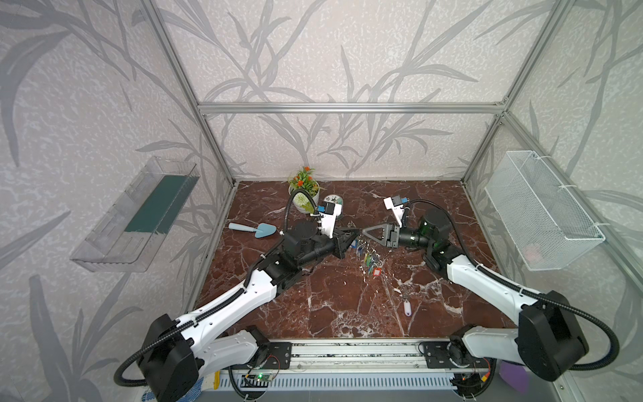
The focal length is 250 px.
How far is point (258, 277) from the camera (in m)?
0.534
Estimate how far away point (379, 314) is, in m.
0.834
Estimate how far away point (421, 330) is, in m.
0.804
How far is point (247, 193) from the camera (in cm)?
119.3
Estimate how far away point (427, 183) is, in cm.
123.6
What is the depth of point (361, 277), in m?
0.915
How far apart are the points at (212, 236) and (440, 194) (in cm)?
106.8
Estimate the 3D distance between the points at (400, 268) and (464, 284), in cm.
37.8
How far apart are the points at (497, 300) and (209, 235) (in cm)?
107.1
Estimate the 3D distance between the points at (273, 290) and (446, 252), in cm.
43.1
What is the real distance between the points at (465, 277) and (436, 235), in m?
0.112
